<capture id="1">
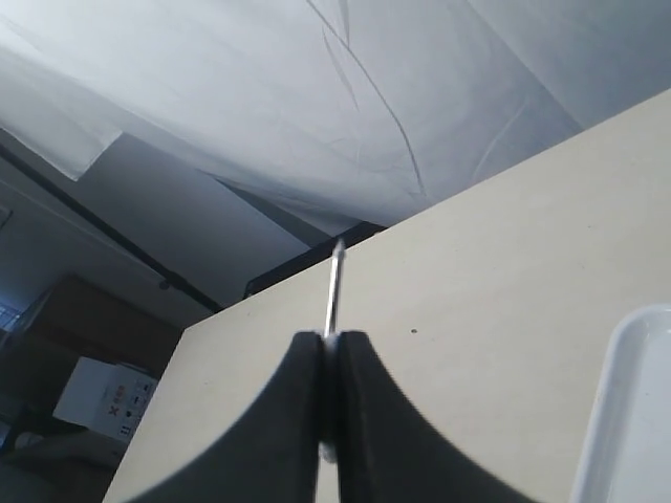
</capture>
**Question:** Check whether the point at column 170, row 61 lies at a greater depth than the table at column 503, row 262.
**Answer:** Yes.

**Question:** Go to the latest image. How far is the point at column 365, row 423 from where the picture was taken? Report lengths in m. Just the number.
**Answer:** 0.078

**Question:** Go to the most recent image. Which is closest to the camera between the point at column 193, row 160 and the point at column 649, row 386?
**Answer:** point at column 649, row 386

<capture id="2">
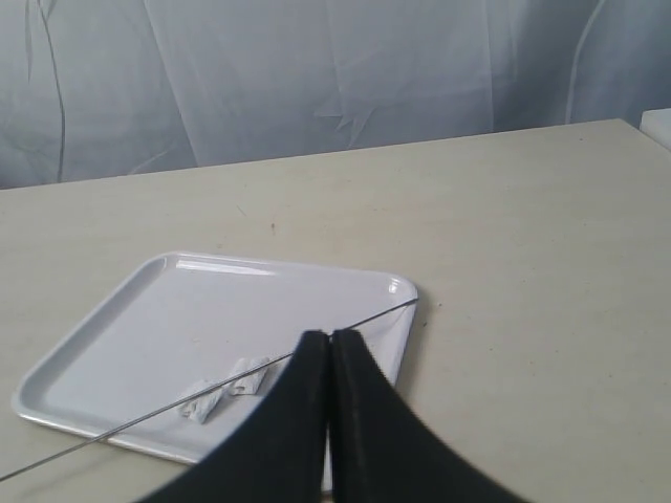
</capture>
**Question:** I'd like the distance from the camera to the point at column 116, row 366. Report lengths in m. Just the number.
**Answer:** 0.392

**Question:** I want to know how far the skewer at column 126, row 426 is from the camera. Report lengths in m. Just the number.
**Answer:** 0.339

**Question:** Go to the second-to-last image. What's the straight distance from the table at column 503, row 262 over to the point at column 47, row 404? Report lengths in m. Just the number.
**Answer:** 2.162

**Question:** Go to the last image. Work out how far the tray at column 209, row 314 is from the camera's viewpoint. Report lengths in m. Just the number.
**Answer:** 0.430

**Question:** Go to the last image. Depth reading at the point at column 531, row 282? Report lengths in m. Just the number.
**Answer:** 0.419

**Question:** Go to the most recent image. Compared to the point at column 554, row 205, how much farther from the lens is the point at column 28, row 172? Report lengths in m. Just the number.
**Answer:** 0.391

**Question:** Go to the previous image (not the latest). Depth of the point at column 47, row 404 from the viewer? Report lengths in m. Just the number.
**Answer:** 2.089

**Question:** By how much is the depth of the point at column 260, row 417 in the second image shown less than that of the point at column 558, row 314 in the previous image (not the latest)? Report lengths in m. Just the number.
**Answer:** 0.344

